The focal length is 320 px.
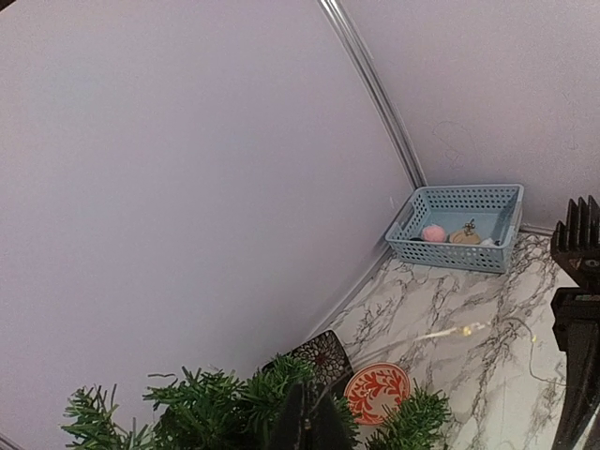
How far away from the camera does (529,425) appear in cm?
31.8

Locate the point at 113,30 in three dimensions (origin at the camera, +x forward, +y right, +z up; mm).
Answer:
(414, -343, 358)

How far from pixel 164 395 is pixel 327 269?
0.613 meters

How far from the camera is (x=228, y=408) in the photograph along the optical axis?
141 mm

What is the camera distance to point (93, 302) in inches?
18.53

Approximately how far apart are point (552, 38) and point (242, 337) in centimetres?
83.9

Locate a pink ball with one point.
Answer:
(433, 233)

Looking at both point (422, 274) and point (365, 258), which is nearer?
point (422, 274)

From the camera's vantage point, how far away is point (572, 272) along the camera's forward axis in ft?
0.387

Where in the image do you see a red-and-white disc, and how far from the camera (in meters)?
(377,392), 0.496 meters

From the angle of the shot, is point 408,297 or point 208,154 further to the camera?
point 408,297

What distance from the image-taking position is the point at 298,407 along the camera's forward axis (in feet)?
0.248

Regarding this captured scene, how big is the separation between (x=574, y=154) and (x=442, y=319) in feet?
1.419

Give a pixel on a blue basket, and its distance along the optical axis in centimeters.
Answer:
(450, 251), 61.9 centimeters

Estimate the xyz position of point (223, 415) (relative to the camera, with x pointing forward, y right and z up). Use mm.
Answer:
(137, -41, -93)

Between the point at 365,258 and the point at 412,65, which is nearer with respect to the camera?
the point at 412,65

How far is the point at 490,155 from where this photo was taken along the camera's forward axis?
0.630 meters

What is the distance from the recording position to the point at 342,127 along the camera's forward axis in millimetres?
708

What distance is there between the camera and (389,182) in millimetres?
814

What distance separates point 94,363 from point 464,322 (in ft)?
2.330
